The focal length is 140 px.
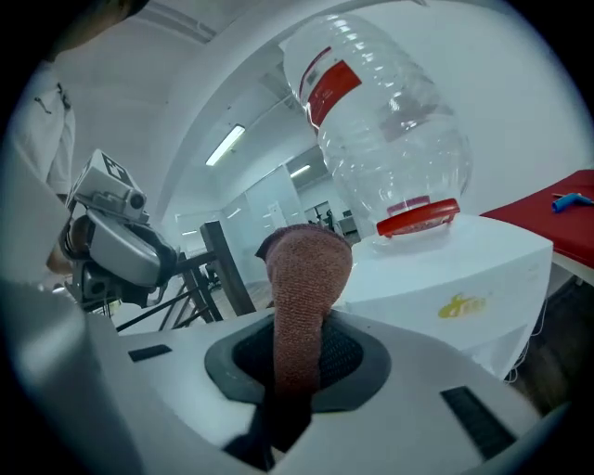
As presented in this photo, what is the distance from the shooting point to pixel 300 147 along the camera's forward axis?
2499 millimetres

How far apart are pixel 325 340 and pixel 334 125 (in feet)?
0.793

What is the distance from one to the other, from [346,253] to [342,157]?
0.160 meters

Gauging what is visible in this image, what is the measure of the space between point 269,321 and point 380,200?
184mm

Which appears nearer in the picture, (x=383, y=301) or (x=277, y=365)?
(x=277, y=365)

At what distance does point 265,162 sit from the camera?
9.138 ft

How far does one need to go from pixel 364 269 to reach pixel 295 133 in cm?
311.4

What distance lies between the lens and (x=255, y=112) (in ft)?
6.581

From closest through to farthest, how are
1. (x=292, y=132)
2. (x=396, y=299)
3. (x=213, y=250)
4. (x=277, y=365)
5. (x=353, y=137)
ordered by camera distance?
(x=277, y=365) < (x=396, y=299) < (x=353, y=137) < (x=213, y=250) < (x=292, y=132)

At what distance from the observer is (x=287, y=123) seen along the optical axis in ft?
7.743

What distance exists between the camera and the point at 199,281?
2.884 feet

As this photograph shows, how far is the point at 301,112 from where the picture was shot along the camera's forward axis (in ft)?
7.234

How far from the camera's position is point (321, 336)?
0.249ft

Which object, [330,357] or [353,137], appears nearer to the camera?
[330,357]

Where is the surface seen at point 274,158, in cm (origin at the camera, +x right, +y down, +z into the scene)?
(-57.8, -172.9, 270.4)

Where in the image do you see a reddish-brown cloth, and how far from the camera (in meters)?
[303,275], 0.076 meters

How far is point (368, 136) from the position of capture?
13.6 cm

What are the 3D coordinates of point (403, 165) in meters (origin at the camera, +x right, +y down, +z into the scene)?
(0.114, -0.083, 0.126)
